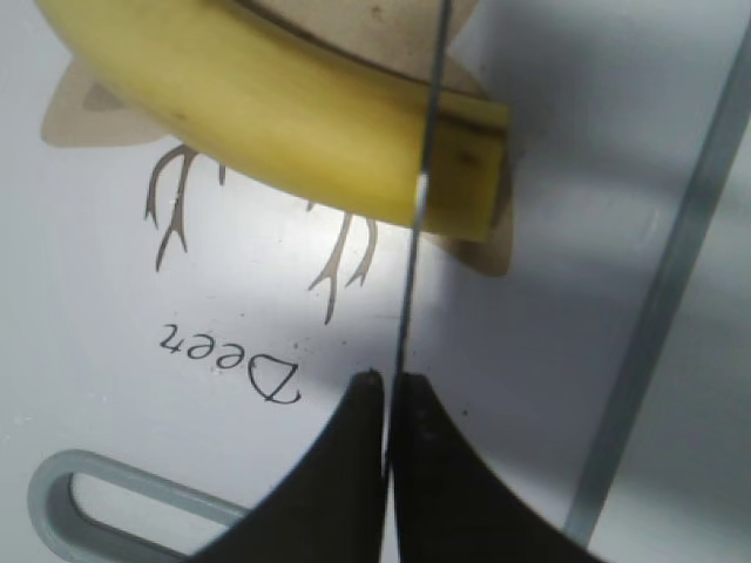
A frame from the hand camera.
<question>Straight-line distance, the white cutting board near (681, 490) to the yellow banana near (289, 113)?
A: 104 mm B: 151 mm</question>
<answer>B</answer>
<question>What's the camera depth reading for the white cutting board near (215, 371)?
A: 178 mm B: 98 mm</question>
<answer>A</answer>
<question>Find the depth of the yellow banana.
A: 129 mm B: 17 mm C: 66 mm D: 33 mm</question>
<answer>A</answer>
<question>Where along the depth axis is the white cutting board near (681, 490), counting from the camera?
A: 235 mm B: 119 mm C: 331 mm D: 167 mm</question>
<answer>D</answer>
